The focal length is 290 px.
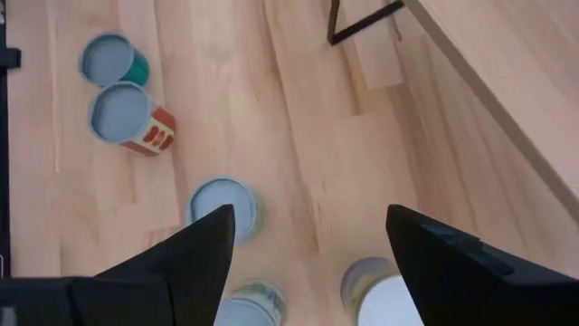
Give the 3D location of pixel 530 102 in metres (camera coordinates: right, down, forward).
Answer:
(0.142, -0.036, 0.168)

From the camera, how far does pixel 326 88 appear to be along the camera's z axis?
33.5 centimetres

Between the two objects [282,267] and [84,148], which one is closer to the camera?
[282,267]

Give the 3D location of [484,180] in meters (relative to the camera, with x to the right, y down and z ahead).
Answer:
(0.209, 0.017, 0.306)

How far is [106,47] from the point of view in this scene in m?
0.333

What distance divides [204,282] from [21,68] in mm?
449

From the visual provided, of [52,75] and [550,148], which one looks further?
[52,75]

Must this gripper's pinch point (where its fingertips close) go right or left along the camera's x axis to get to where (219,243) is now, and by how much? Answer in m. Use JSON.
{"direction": "left", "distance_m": 0.030}

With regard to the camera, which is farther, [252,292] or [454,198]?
[454,198]

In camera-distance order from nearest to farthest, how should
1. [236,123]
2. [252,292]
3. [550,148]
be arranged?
[550,148]
[252,292]
[236,123]

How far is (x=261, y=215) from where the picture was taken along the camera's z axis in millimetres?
288

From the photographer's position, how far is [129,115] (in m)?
0.288

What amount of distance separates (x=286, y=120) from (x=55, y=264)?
0.978 feet

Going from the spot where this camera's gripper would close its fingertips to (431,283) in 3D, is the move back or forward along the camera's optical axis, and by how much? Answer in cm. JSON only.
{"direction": "back", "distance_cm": 3.0}

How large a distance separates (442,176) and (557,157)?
0.149 metres

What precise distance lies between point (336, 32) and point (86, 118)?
0.315m

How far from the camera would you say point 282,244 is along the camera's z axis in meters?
0.307

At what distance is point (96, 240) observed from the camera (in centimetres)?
31.9

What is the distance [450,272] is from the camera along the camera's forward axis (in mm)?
72

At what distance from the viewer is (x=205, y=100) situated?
34.1 cm

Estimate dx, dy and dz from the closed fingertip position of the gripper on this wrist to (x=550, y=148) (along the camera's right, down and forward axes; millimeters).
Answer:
(138, -28, 53)

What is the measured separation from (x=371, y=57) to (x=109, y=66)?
0.299 m

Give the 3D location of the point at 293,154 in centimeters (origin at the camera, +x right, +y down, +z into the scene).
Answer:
(0.8, -1.1, 32.3)

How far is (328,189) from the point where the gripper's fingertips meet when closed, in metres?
0.208

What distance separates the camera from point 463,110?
0.320 metres

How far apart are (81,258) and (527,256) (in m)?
0.466

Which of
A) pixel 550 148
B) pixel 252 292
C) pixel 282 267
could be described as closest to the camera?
pixel 550 148
